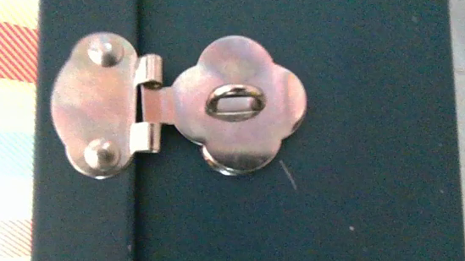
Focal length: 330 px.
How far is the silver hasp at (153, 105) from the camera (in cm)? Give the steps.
Physical span ≈ 4.5 cm
Edges: (51, 105), (306, 105)
Span in the image = 306 - 51 = 255 px
Depth = focal length × physical span / span in the image = 330 × 4.5 / 255 = 5.8 cm
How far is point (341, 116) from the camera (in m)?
0.063
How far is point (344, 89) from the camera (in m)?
0.063
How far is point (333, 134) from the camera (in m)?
0.062
